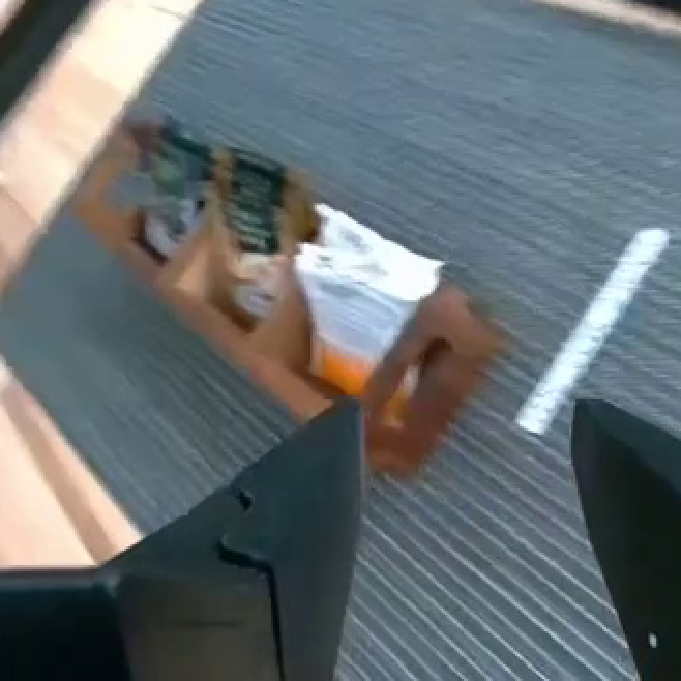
The along-axis distance from the fingertips to the tray near 294,299 works out to 20 cm.
